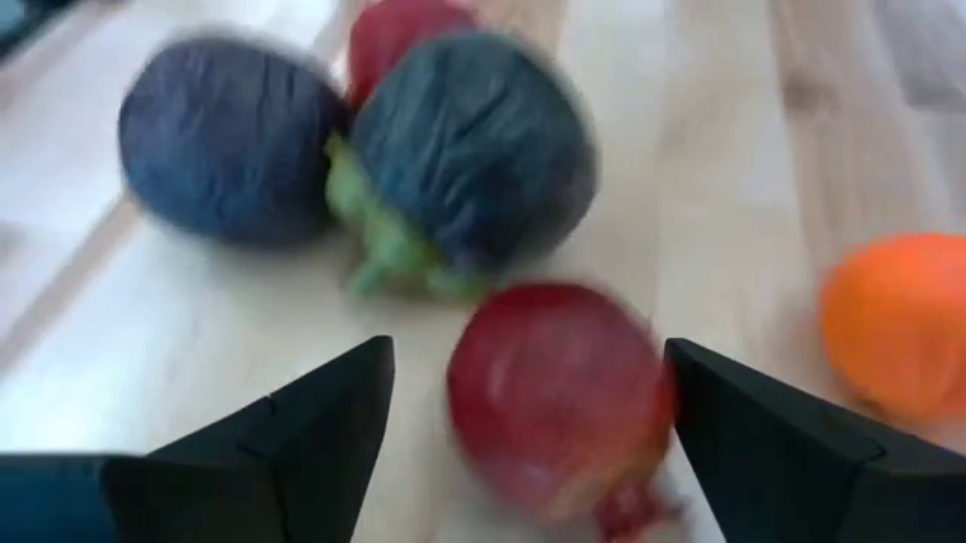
Q1. If I'm facing the camera, should I look to my left or right of the orange fruit at x=894, y=293 to find the red speckled pomegranate-like fruit at x=559, y=377?
A1. right

Q2. To help a person at the camera spot the orange fruit at x=894, y=293, should I tell them it's right or left of the red speckled pomegranate-like fruit at x=559, y=377?
A2. right

